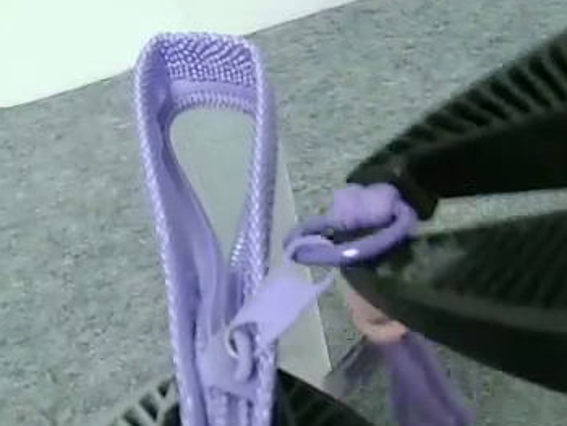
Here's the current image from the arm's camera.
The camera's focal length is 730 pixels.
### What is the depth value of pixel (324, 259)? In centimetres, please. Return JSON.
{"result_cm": 14.1}

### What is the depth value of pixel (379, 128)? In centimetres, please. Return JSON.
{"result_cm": 45.6}

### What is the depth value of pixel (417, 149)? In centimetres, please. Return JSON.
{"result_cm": 14.7}

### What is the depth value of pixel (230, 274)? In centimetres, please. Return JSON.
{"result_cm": 13.0}

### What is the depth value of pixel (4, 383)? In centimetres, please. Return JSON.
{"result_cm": 36.3}

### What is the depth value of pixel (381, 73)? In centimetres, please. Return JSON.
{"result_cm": 49.4}

